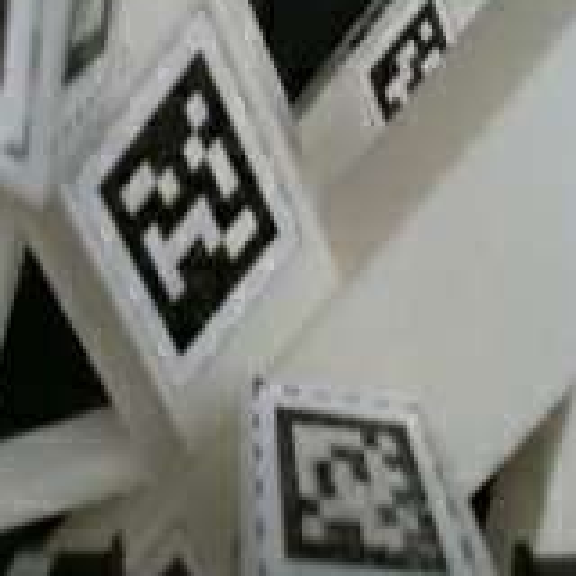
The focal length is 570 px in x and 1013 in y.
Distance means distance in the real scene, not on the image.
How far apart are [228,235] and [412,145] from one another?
0.123ft

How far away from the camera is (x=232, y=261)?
0.094 metres

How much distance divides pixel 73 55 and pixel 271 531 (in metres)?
0.038

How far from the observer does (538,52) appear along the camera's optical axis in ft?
0.303

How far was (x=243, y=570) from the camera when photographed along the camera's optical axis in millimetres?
66

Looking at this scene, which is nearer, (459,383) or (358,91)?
(459,383)

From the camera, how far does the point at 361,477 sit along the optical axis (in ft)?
0.259

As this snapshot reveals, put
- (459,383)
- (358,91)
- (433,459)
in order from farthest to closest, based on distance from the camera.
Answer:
(358,91) → (459,383) → (433,459)

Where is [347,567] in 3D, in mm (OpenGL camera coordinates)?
(7, -19, -67)

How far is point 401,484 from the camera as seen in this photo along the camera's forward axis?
0.247 feet

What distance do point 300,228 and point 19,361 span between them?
0.449ft

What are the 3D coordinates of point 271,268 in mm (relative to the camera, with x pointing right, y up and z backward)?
(-3, 2, -95)

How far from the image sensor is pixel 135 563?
10.4 cm

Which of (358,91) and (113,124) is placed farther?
(358,91)

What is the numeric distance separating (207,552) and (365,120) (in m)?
0.096

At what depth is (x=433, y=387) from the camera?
0.326 feet

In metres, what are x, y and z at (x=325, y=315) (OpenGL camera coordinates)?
(0.006, -0.003, -0.096)

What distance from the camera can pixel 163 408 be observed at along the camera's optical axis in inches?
4.24

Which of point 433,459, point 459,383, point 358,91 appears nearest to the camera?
point 433,459

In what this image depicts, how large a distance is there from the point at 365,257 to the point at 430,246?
11 mm

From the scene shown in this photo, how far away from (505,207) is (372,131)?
0.082 m

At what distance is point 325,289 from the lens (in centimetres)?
9.6
